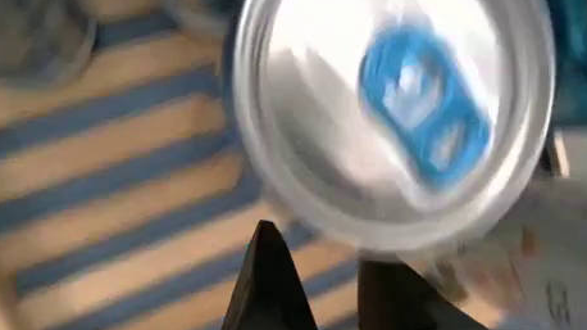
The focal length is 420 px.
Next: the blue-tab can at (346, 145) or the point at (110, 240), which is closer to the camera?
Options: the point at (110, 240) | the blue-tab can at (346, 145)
the blue-tab can at (346, 145)
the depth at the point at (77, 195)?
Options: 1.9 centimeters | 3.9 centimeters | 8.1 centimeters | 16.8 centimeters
16.8 centimeters
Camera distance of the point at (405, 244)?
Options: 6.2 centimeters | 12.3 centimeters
6.2 centimeters
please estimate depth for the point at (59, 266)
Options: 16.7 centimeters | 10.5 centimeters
16.7 centimeters
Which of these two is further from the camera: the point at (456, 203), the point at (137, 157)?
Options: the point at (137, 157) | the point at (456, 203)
the point at (137, 157)
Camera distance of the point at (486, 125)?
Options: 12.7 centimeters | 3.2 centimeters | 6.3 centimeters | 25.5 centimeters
6.3 centimeters
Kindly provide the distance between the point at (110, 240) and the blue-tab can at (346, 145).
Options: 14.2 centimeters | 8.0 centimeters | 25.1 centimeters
14.2 centimeters
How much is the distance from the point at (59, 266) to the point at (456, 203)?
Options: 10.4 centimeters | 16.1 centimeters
16.1 centimeters
